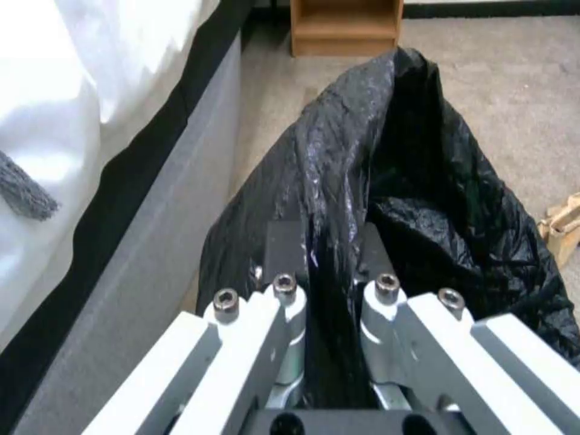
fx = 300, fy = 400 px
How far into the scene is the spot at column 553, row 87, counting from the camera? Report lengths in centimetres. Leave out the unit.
90.3

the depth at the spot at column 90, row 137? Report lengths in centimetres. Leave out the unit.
25.7

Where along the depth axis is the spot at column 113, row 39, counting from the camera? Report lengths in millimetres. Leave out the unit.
277

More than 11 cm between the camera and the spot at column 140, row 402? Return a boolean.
false

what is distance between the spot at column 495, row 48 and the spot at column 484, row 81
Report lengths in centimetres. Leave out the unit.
22.2

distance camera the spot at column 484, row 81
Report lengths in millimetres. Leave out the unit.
952

